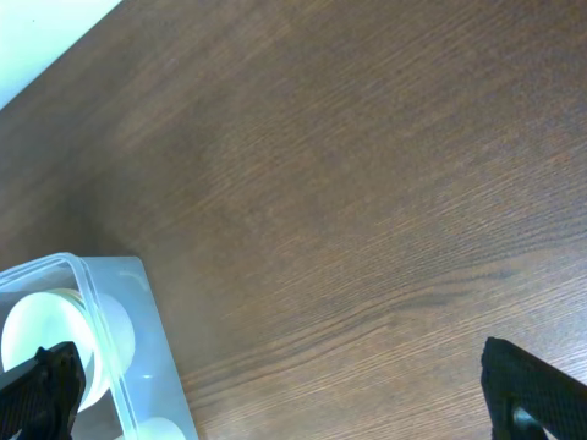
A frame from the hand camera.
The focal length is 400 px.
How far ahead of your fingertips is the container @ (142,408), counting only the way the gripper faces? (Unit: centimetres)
around 16.3 cm

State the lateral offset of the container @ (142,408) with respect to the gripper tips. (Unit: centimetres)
left by 11.1 cm

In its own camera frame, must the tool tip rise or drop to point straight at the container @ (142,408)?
down

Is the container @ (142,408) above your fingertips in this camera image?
no

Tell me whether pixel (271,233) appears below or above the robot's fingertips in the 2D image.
above

